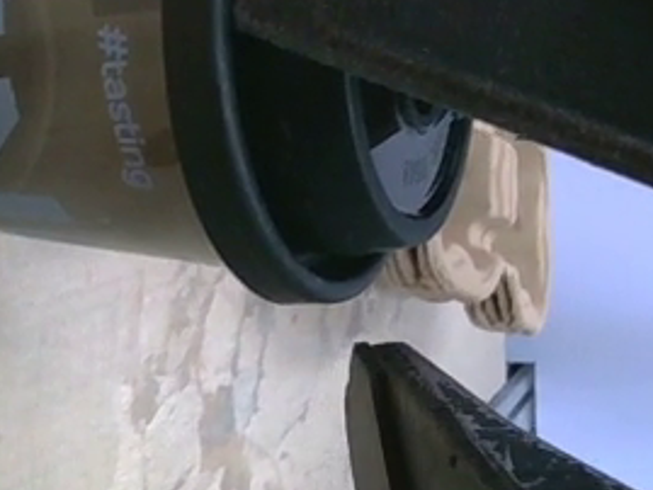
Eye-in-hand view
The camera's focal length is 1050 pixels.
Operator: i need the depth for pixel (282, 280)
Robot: 15.1 centimeters
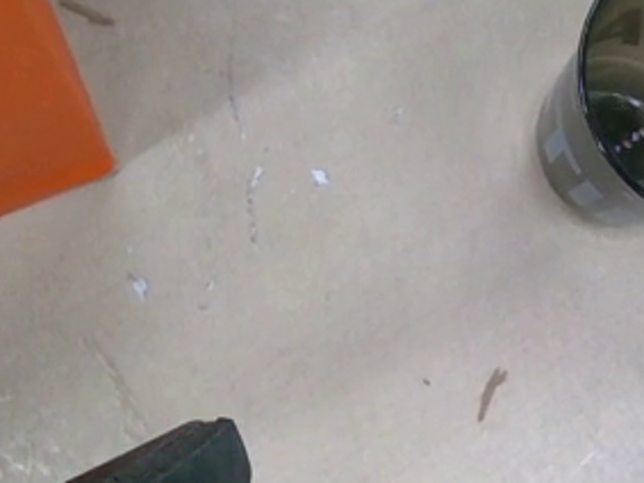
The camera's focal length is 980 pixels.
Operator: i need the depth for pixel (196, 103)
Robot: 36.4 centimeters
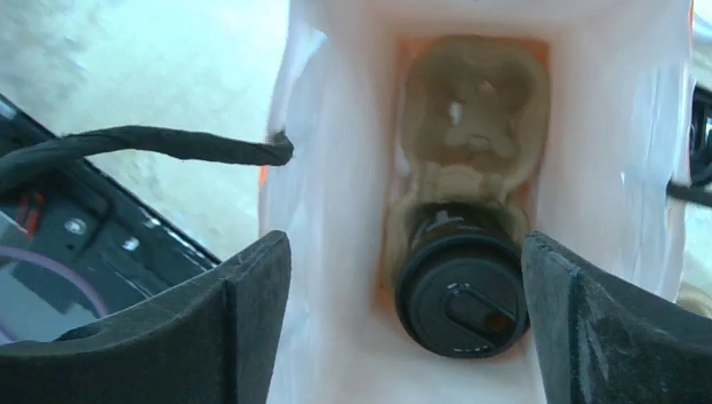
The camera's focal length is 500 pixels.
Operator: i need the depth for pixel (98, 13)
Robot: 47.1 centimeters
